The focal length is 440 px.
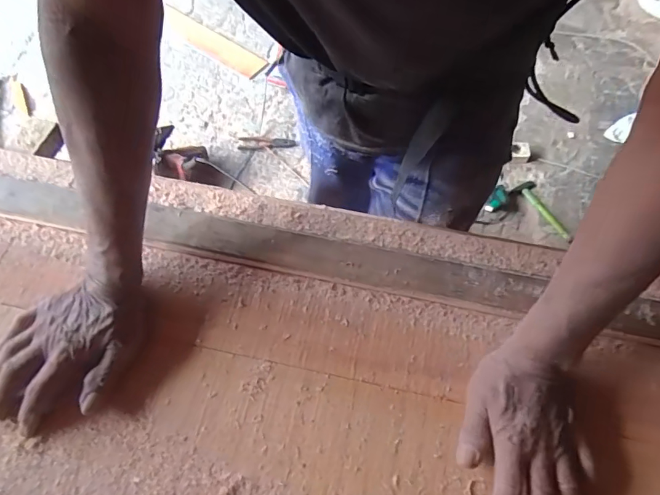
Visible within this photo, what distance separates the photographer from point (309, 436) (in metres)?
0.408

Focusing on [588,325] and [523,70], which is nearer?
[588,325]

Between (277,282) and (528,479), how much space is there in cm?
29.9

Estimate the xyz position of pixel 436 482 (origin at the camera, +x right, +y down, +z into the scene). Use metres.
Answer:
(0.096, 0.211, 0.386)

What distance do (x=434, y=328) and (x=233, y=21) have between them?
1762 millimetres

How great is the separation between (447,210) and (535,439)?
326mm

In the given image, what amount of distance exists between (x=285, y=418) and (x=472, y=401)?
0.576ft

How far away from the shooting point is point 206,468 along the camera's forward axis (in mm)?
393

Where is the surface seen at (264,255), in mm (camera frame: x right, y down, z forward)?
(-71, 9, 485)

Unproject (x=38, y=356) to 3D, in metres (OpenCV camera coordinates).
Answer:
(-0.271, 0.102, 0.410)

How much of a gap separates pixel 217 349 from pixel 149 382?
0.070 meters

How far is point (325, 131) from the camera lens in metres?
0.519

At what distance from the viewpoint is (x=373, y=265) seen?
479 mm

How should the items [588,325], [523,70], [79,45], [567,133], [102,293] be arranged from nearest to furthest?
1. [79,45]
2. [588,325]
3. [102,293]
4. [523,70]
5. [567,133]

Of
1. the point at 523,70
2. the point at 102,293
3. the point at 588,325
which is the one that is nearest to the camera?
the point at 588,325

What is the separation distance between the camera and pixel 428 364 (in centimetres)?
43.9

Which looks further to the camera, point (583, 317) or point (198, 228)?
point (198, 228)

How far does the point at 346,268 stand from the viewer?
478 millimetres

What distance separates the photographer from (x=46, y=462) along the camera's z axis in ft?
1.295

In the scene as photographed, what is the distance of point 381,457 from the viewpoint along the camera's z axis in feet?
1.307

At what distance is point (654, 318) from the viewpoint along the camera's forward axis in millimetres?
449

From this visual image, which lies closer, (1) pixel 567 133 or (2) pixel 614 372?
(2) pixel 614 372

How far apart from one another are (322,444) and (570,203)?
1.284 meters
